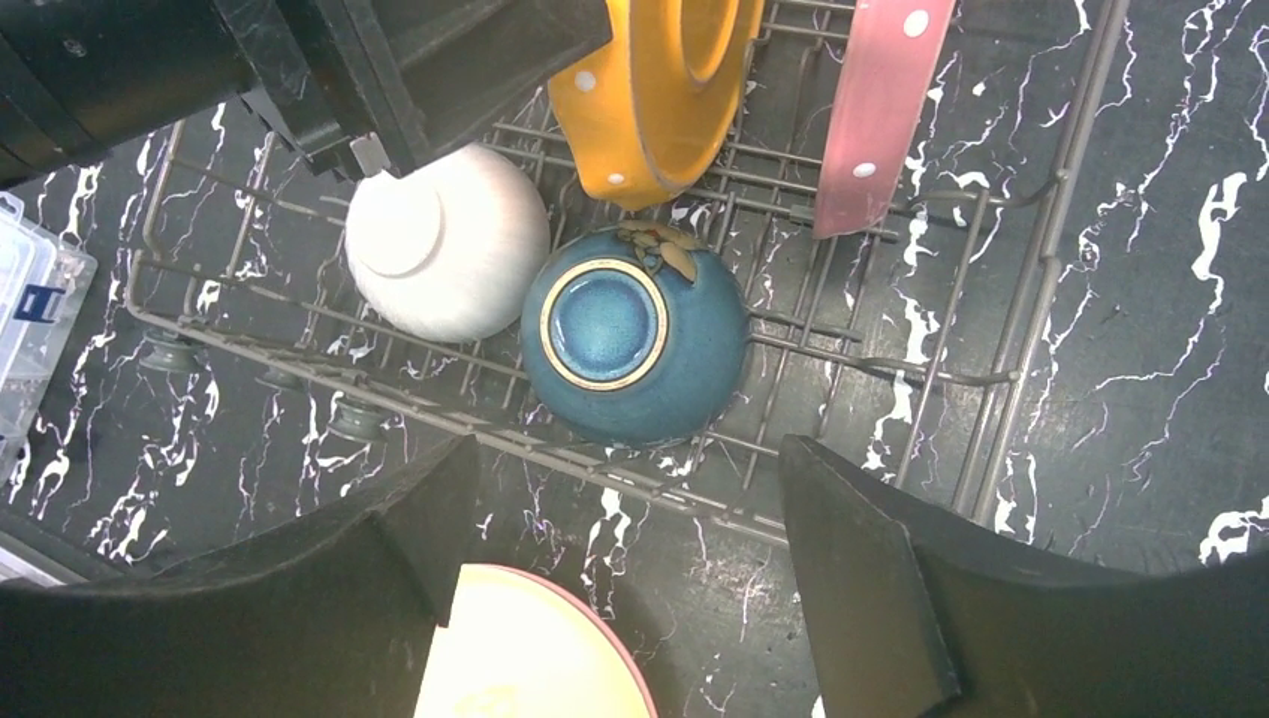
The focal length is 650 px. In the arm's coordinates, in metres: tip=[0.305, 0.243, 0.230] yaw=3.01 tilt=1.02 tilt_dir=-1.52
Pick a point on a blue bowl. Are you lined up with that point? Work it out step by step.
Blue bowl: pixel (636, 317)
Spot straight below the gripper: (738, 445)
Gap right in the picture ~ -0.034 m
Gap up in the picture ~ 0.057 m
Picture right, in the arm's axes = (cos(yaw), sin(yaw)) = (cos(3.01), sin(3.01)) = (-0.991, 0.131)
Picture up, in the arm's axes = (-sin(yaw), cos(yaw)) = (-0.131, -0.991)
Move = gap right * picture right + gap up * picture up = -0.034 * (-0.991, 0.131) + 0.057 * (-0.131, -0.991) = (0.026, -0.061) m
Goal = tip + move = (0.305, 0.243) + (0.026, -0.061) = (0.331, 0.182) m
Length of the move = sqrt(0.026**2 + (-0.061)**2) = 0.066 m
Lined up (within 0.02 m)? 0.066 >= 0.02, so no
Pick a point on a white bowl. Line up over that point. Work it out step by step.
White bowl: pixel (446, 232)
Spot straight below the gripper: (738, 445)
Gap right in the picture ~ -0.133 m
Gap up in the picture ~ 0.105 m
Picture right, in the arm's axes = (cos(yaw), sin(yaw)) = (cos(3.01), sin(3.01)) = (-0.991, 0.131)
Picture up, in the arm's axes = (-sin(yaw), cos(yaw)) = (-0.131, -0.991)
Move = gap right * picture right + gap up * picture up = -0.133 * (-0.991, 0.131) + 0.105 * (-0.131, -0.991) = (0.118, -0.121) m
Goal = tip + move = (0.305, 0.243) + (0.118, -0.121) = (0.423, 0.122) m
Length of the move = sqrt(0.118**2 + (-0.121)**2) = 0.169 m
Already lined up (within 0.02 m)? 0.169 >= 0.02, so no
